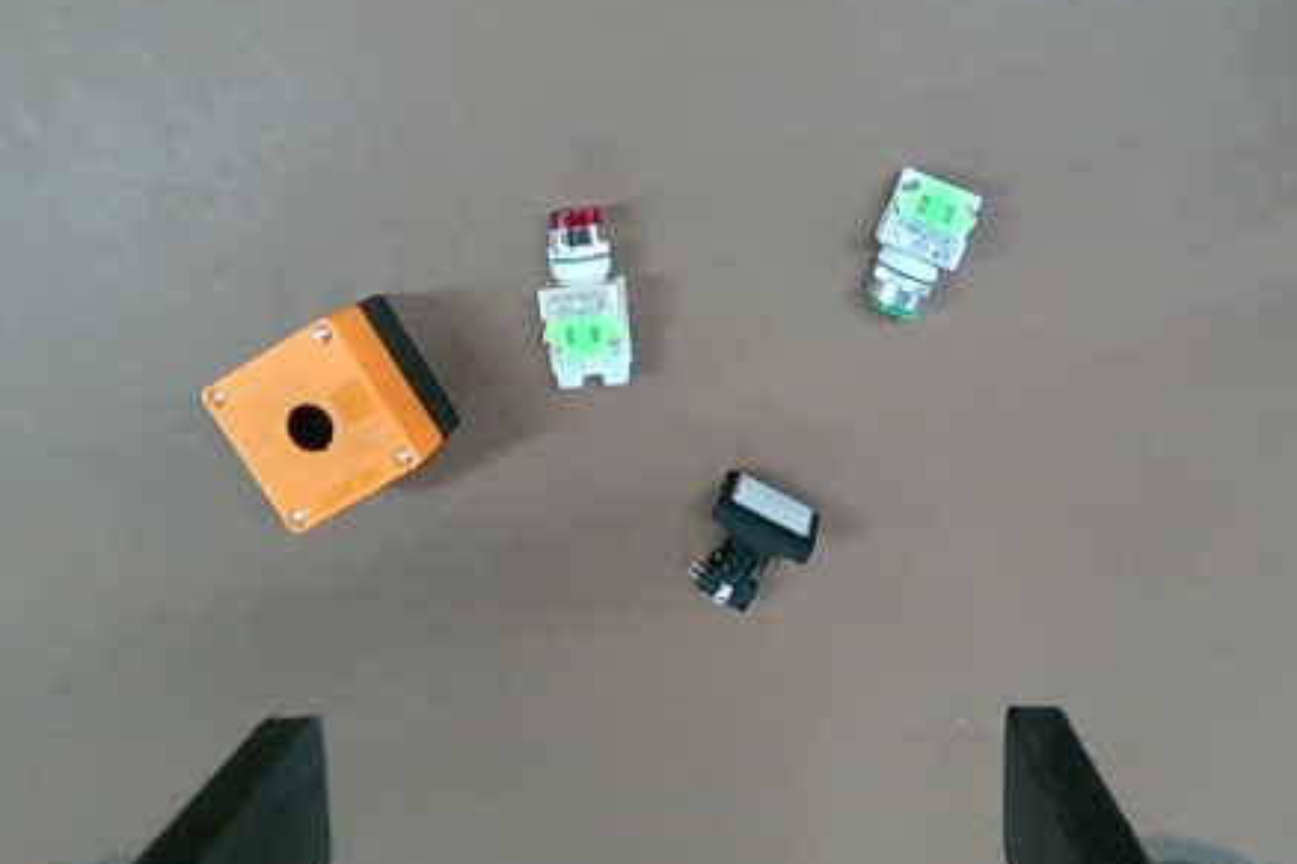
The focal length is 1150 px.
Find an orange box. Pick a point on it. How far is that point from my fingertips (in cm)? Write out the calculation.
Where the fingertips would meet: at (673, 739), depth ~ 16.4 cm
Orange box: at (336, 411), depth ~ 50.3 cm
Forward = object depth - fingertip depth = 50.3 - 16.4 = 33.9 cm
Right of the fingertips ~ -16.9 cm
Down from the fingertips ~ -1.5 cm
Total distance = sqrt(forward**2 + right**2 + down**2) = sqrt(33.9**2 + (-16.9)**2 + (-1.5)**2) = 37.9 cm
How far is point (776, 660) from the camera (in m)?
0.584
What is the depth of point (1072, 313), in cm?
54.4
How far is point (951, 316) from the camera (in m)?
0.547
